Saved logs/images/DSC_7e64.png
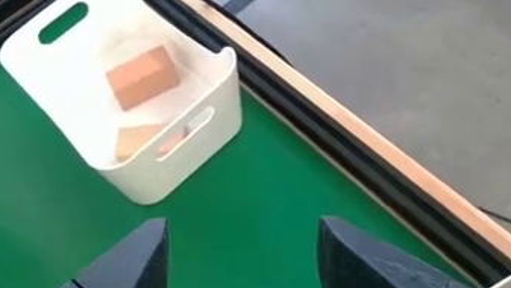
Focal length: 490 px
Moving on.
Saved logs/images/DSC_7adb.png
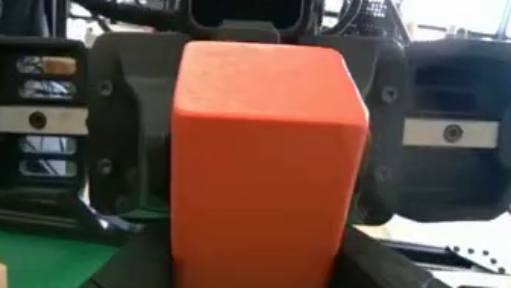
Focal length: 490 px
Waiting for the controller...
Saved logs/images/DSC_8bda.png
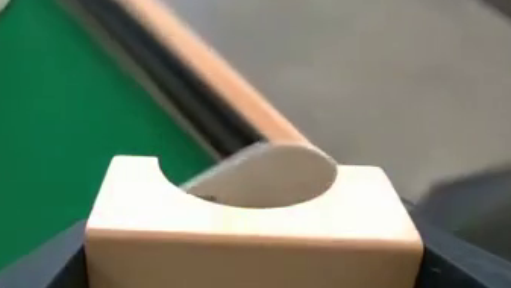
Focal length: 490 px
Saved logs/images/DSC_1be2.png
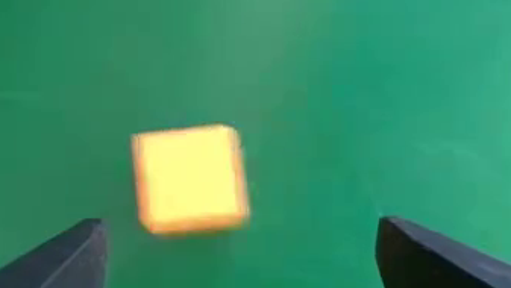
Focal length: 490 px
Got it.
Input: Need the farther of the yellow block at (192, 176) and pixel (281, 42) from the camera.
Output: pixel (281, 42)
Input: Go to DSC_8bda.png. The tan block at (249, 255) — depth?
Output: 9.2 cm
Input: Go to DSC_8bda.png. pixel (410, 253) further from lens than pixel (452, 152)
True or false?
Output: false
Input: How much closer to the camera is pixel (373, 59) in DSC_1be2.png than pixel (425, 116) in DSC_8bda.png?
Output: 105.7 cm
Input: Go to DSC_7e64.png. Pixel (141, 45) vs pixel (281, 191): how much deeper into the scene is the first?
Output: 6.4 cm
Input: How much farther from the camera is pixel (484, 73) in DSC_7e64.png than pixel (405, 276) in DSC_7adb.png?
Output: 132.1 cm
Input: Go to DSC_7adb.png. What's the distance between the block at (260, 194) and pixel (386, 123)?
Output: 8.8 cm
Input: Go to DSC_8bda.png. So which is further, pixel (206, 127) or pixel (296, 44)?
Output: pixel (296, 44)
